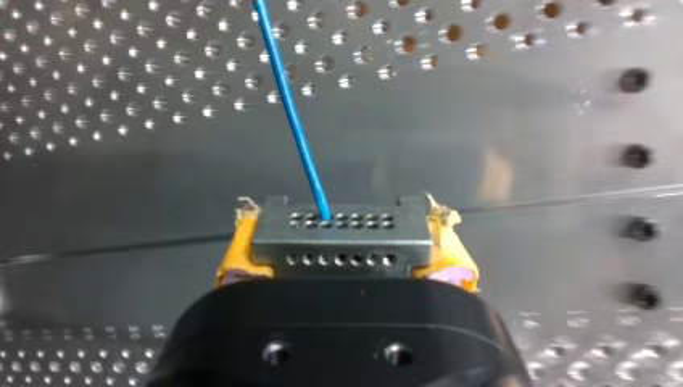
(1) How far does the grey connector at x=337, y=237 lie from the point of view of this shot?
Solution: Approx. 112mm.
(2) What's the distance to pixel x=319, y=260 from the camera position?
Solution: Approx. 112mm.
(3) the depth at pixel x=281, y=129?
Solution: Approx. 253mm.
